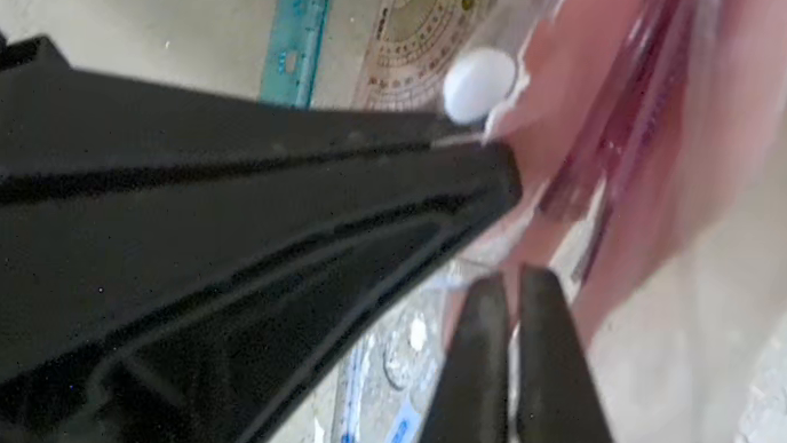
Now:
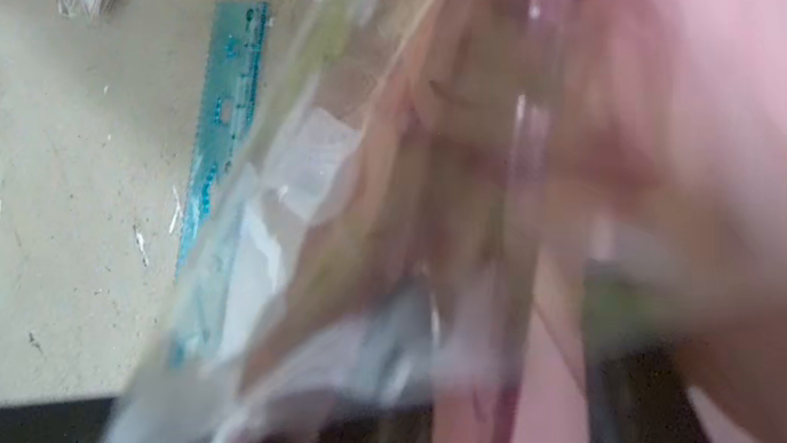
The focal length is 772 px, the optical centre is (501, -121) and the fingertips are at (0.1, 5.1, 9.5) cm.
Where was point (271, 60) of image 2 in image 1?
[337, 16]
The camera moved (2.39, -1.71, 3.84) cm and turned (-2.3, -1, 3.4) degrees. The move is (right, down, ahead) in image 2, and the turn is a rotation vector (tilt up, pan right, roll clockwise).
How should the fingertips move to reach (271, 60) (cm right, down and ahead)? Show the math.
In image 1: (337, 16)
Lens distortion: small
Corrected for the turn = (337, 16) rotated by (2.3, 1, -3.4) degrees = (359, -7)
Parallax in x = 359 - 271 = 88 px
Pixels from centre = 359 - 501 = -142 px
Depth = (focal length * move right - pixels from centre * move ahead) / parallax = (772 * 2.39 - (-142) * 3.84) / 88 = (1845.08 - (-545.28)) / 88 = 2390.36 / 88 = 27.2 cm
Right of the camera: about -8.1 cm
Down from the camera: about 5.9 cm
From the fingertips = (right, down, depth) - fingertips = (-8.1, 5.9, 27.2) - (0.1, 5.1, 9.5) = (-8.2, 0.8, 17.7) cm
Would closing now pinch that exact spot? no
